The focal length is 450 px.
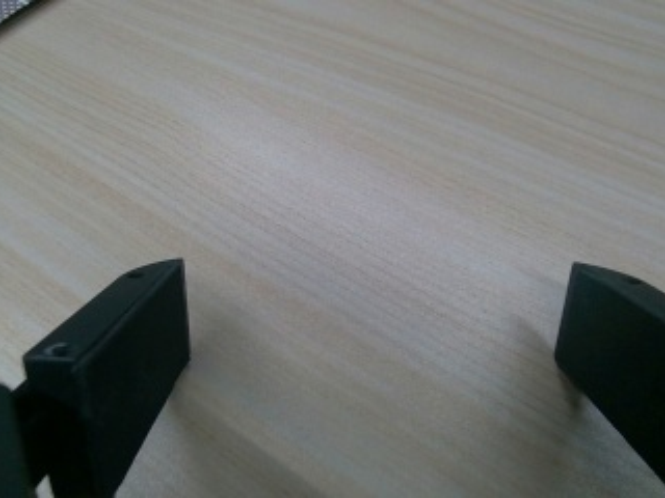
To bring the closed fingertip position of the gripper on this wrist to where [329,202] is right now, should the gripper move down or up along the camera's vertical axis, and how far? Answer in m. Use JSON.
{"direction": "up", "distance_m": 0.021}

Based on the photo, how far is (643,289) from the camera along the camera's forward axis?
0.07m

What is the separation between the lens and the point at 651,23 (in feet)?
0.52

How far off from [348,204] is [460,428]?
6.0 centimetres

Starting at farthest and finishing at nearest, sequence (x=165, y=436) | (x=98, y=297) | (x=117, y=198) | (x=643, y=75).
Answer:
(x=643, y=75) > (x=117, y=198) > (x=165, y=436) > (x=98, y=297)

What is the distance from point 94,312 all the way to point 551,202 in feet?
0.37

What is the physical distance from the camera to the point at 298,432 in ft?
0.31

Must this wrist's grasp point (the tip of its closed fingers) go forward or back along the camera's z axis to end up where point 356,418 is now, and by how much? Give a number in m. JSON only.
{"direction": "back", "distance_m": 0.017}

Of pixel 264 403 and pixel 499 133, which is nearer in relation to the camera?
pixel 264 403

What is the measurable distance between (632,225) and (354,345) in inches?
3.19

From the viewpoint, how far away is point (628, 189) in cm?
12.4

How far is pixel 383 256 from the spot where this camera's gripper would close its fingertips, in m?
0.009

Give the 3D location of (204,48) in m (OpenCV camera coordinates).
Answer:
(-0.043, -0.067, 0.149)

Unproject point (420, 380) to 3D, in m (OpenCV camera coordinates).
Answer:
(0.019, 0.029, 0.099)

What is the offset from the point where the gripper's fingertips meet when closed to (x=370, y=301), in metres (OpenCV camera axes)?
(0.002, 0.004, -0.005)

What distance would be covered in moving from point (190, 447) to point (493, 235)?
0.09m

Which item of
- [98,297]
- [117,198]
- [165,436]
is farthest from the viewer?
[117,198]

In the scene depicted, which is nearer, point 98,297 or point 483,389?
point 98,297

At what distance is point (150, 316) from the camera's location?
0.07 meters

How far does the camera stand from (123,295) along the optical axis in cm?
6.9

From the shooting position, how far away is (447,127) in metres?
0.13

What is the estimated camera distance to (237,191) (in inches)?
4.80

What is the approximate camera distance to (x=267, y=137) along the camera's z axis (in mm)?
131

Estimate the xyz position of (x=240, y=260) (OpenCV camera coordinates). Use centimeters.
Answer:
(-2.3, 0.3, 11.2)

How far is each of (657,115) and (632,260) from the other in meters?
0.06

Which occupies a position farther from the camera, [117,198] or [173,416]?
[117,198]

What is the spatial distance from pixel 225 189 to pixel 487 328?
7.6 cm
